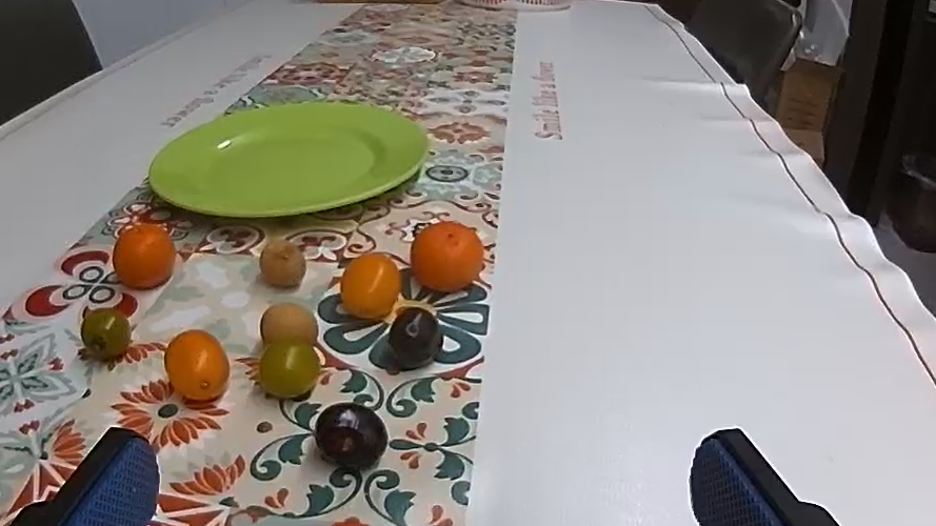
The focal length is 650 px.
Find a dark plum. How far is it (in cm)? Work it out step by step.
Position in the image: (351, 433)
Edge pixels: (317, 420), (382, 452)
Span in the image = √((382 - 317)² + (452 - 420)²) = 72 px
Actual span ≈ 2.9 cm
Depth = focal length × actual span / span in the image = 650 × 2.9 / 72 = 26.2 cm
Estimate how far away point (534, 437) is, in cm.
27.1
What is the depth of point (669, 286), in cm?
36.9
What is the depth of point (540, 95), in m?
0.685
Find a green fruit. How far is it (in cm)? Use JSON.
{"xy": [291, 365], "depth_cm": 28.5}
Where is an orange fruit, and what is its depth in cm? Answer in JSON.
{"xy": [196, 365], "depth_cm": 27.7}
